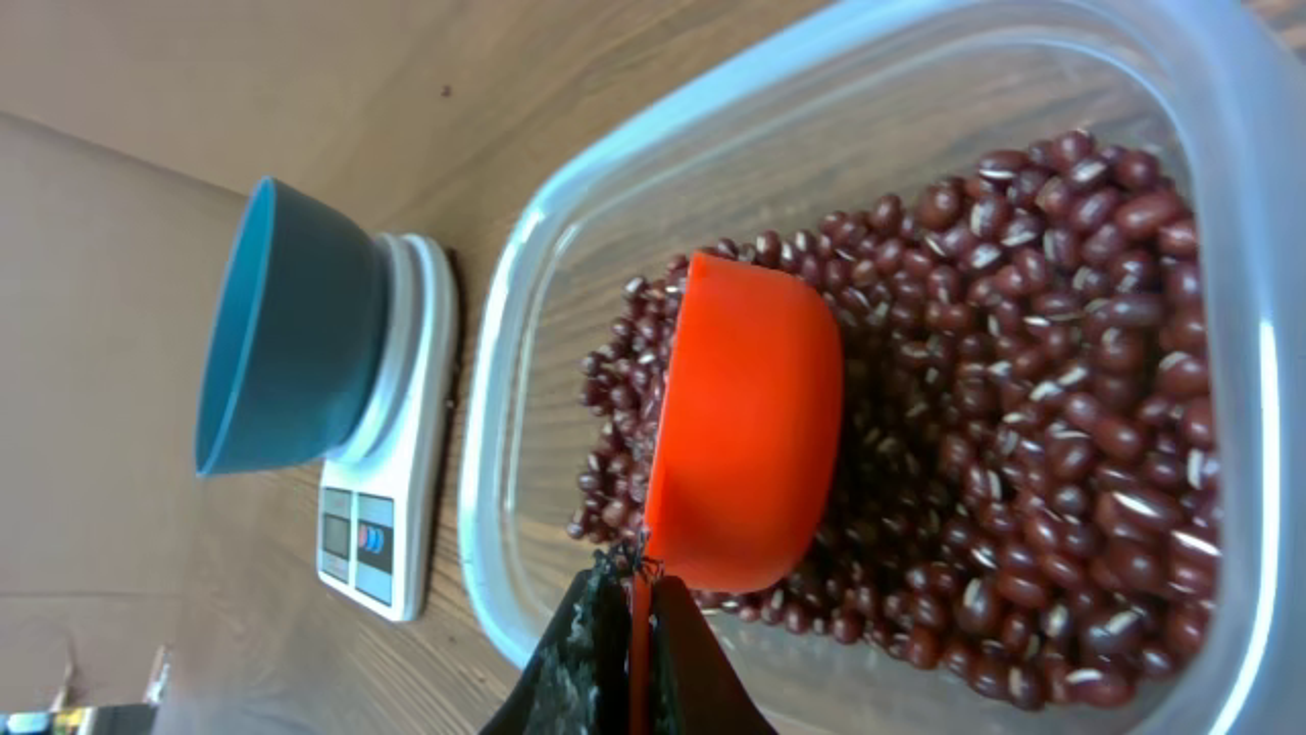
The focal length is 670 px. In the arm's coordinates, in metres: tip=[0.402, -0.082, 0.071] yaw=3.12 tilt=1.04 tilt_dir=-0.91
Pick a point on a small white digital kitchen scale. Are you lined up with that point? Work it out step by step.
Small white digital kitchen scale: at (378, 470)
Where the gripper would land, going straight down: (855, 600)
Gap right in the picture ≈ -0.296 m
Gap up in the picture ≈ 0.059 m
Picture right, in the arm's axes = (cos(yaw), sin(yaw)) = (cos(3.12), sin(3.12)) = (-1.000, 0.022)
Picture up, in the arm's axes = (-sin(yaw), cos(yaw)) = (-0.022, -1.000)
Move = gap right × picture right + gap up × picture up = -0.296 × (-1.000, 0.022) + 0.059 × (-0.022, -1.000) = (0.295, -0.066) m
Goal = tip + move = (0.402, -0.082) + (0.295, -0.066) = (0.697, -0.148) m
Length of the move = √(0.295² + (-0.066)²) = 0.302 m
Lined up (within 0.02 m)? 0.302 ≥ 0.02, so no
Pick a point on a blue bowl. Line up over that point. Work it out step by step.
Blue bowl: at (300, 307)
Where the gripper would land, going straight down: (855, 600)
Gap right in the picture ≈ -0.249 m
Gap up in the picture ≈ 0.124 m
Picture right, in the arm's axes = (cos(yaw), sin(yaw)) = (cos(3.12), sin(3.12)) = (-1.000, 0.022)
Picture up, in the arm's axes = (-sin(yaw), cos(yaw)) = (-0.022, -1.000)
Move = gap right × picture right + gap up × picture up = -0.249 × (-1.000, 0.022) + 0.124 × (-0.022, -1.000) = (0.246, -0.129) m
Goal = tip + move = (0.402, -0.082) + (0.246, -0.129) = (0.648, -0.211) m
Length of the move = √(0.246² + (-0.129)²) = 0.278 m
Lined up before the move (within 0.02 m)? 0.278 ≥ 0.02, so no
